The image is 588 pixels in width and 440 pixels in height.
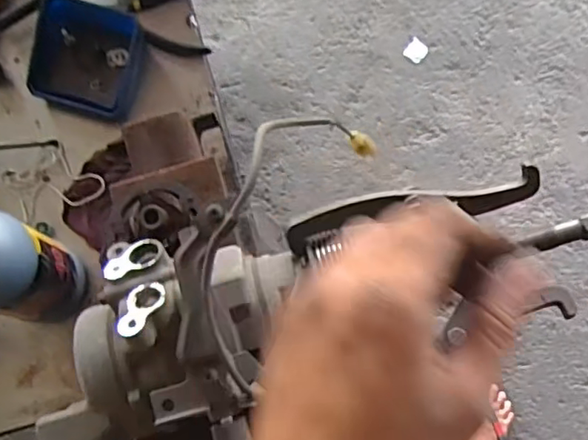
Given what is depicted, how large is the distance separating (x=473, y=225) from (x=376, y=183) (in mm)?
1230

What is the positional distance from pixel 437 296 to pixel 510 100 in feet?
4.491

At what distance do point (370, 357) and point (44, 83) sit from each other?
60.8 centimetres

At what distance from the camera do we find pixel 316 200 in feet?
4.703

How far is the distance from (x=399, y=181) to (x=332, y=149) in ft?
0.586

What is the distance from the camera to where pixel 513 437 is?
125.1 centimetres

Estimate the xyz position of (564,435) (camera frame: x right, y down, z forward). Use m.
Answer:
(0.615, 0.492, 1.253)

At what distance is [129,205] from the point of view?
0.522 meters

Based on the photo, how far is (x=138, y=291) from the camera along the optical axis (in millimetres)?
346

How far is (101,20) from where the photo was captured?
0.698 meters

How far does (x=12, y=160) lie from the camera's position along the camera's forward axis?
2.224 feet

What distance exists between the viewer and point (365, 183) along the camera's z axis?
1440 millimetres

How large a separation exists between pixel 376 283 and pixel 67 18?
608 mm

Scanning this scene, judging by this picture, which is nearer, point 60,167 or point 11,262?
point 11,262

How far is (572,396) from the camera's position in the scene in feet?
4.177

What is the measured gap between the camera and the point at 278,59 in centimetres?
149.4

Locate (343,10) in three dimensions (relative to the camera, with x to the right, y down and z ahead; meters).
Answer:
(0.124, -0.498, 1.507)

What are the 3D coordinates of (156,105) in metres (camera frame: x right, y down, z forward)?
(-0.155, -0.126, 0.701)

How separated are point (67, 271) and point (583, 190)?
3.985 feet
